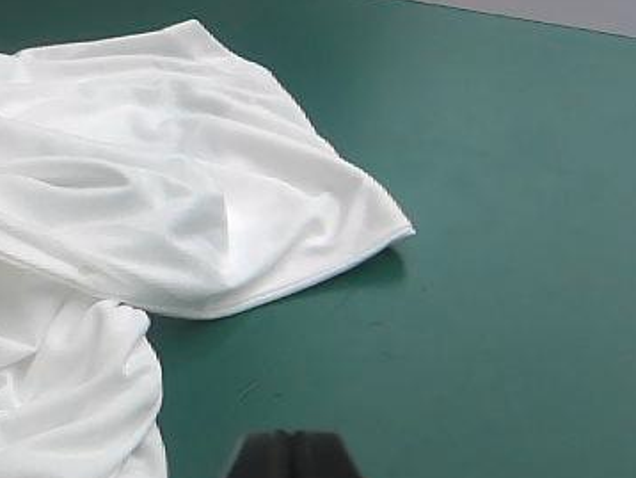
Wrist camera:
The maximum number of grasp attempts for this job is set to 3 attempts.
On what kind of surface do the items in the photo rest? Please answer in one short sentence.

They rest on a smooth, dark green surface.

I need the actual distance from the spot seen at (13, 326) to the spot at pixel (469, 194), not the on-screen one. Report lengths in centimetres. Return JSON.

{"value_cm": 28.1}

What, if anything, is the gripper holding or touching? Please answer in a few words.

Nothing visible

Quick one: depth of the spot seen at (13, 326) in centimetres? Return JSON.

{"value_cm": 36.0}

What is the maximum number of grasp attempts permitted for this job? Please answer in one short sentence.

The maximum is 3 attempts.

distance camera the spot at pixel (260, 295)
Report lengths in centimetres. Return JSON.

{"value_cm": 42.8}

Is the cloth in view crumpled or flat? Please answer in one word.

Crumpled

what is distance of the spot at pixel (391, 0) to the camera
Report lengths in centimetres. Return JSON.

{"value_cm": 77.1}

